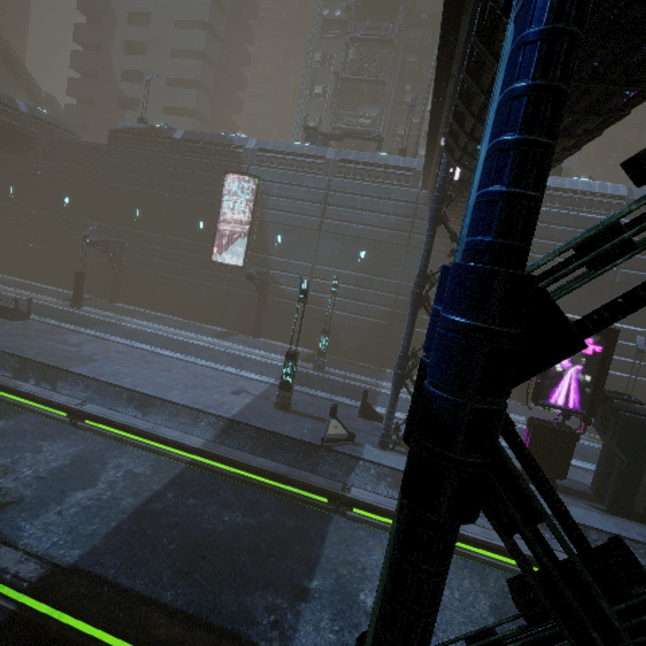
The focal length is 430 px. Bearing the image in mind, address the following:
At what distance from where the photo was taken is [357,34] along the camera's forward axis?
1505 inches

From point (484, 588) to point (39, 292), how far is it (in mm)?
33569

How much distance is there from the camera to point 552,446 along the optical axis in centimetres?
1600

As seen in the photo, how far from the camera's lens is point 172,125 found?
4531 centimetres

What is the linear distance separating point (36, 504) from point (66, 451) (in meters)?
2.79

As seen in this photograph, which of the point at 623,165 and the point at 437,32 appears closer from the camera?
the point at 623,165

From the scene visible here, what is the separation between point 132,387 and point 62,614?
9958mm

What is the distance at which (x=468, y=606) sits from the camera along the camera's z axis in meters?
11.1

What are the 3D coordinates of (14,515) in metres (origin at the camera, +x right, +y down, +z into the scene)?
(-7.73, 4.77, 10.41)

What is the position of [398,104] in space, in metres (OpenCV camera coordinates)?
(7.09, -21.09, 41.00)

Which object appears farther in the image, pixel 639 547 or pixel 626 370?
pixel 626 370

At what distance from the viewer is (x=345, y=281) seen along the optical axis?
29421 mm

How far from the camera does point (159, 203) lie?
31633 millimetres

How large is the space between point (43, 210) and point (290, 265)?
2184 cm

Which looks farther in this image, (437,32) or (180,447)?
(437,32)

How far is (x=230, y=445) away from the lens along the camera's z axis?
15.7 metres

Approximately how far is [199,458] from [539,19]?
1485 cm

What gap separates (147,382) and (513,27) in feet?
60.2

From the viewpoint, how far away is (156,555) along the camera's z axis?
10.3 metres

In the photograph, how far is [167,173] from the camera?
31.0 metres

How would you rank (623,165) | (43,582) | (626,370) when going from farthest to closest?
(626,370)
(43,582)
(623,165)

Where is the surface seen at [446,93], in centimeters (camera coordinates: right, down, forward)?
(367, -693, 1293)

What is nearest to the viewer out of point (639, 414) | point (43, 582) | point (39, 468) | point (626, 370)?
point (43, 582)
